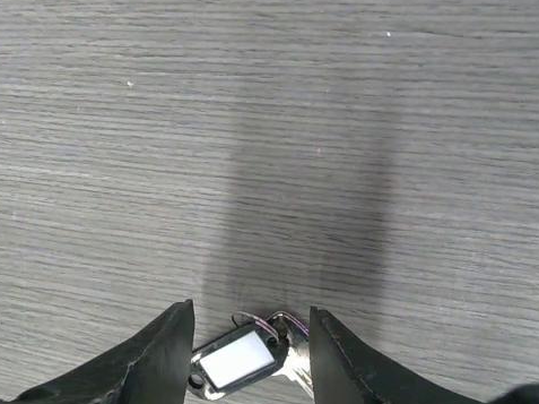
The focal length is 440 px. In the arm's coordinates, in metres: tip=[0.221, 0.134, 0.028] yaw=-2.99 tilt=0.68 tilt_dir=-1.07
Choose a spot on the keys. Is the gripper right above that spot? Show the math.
Keys: pixel (238, 360)
Going straight down, the gripper lands at: (262, 302)
Gap right in the picture ≈ -0.009 m
Gap up in the picture ≈ -0.024 m
Picture right, in the arm's axes = (cos(yaw), sin(yaw)) = (cos(-2.99), sin(-2.99)) = (-0.989, -0.151)
Picture up, in the arm's axes = (-sin(yaw), cos(yaw)) = (0.151, -0.989)
Move = gap right × picture right + gap up × picture up = -0.009 × (-0.989, -0.151) + (-0.024) × (0.151, -0.989) = (0.005, 0.025) m
New position = tip + move = (0.221, 0.134) + (0.005, 0.025) = (0.226, 0.159) m
Distance to move = √(0.005² + 0.025²) = 0.025 m
Lined up (within 0.02 m)? 0.025 ≥ 0.02, so no
